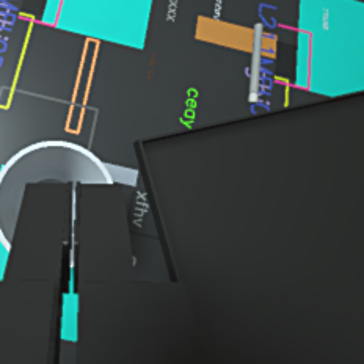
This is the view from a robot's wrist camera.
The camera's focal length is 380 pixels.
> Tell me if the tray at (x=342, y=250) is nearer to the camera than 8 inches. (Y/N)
N
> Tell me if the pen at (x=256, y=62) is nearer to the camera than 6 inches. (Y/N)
N
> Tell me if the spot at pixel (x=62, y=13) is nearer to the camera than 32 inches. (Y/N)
Y
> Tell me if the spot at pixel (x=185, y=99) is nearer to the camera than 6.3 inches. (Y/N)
N
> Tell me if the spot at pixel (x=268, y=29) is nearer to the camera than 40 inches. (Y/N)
Y
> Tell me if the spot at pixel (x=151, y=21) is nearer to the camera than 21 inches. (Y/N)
Y
